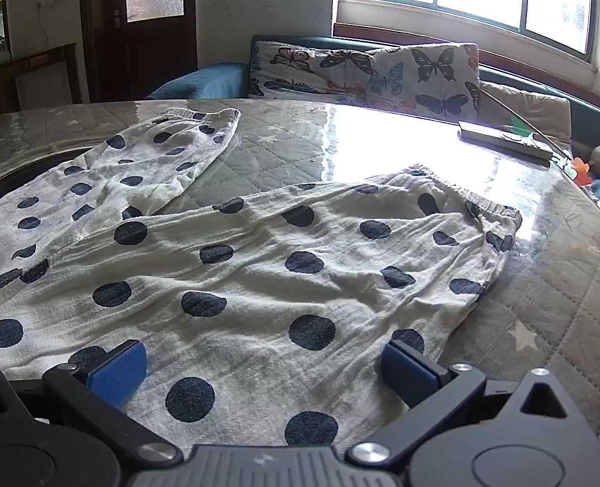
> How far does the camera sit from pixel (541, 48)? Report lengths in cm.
185 cm or so.
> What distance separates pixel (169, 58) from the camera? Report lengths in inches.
Roughly 76 in from the viewpoint.
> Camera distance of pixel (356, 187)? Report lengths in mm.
That's 250 mm.
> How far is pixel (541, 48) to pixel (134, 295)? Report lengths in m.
~2.83 m
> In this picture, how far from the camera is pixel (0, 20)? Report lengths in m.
Around 1.95 m.
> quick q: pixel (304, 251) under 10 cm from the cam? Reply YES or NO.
NO
